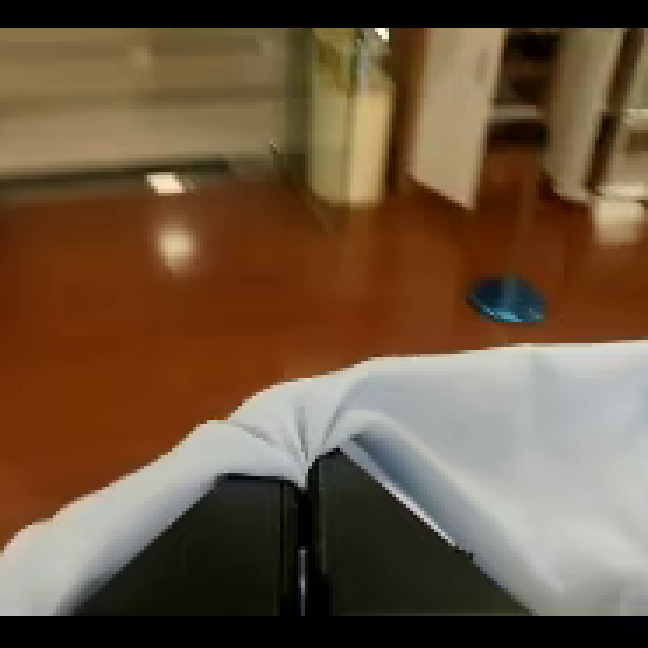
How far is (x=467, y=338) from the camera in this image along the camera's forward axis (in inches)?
93.32

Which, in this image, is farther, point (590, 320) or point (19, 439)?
point (590, 320)

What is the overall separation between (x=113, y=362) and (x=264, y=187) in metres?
1.093

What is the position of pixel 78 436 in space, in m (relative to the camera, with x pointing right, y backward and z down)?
(-0.571, -1.948, 0.261)

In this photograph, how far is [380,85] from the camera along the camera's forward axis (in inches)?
109.59

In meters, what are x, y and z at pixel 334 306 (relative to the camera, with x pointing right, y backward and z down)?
(0.030, -2.456, -0.051)

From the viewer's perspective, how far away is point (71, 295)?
2400mm

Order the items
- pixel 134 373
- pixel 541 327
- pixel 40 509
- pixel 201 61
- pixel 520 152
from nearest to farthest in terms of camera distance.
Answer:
pixel 40 509, pixel 134 373, pixel 541 327, pixel 201 61, pixel 520 152

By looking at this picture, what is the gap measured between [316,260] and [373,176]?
0.504m

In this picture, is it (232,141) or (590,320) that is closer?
(590,320)

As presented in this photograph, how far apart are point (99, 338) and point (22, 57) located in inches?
41.01

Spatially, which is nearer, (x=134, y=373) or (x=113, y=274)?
(x=134, y=373)

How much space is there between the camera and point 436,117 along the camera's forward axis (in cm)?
285.8

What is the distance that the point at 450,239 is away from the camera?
2826mm

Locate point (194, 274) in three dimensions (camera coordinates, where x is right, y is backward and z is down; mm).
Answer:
(-391, -2536, -148)

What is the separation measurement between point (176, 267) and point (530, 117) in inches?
62.37

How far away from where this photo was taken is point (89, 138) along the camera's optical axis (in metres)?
2.915

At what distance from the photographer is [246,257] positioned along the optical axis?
2.642 meters

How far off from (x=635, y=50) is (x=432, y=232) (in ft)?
3.194

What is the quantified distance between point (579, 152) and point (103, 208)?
66.95 inches

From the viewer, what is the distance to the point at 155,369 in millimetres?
2166

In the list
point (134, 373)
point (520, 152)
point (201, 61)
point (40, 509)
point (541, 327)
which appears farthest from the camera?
point (520, 152)

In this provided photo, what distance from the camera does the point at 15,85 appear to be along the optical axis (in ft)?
8.902
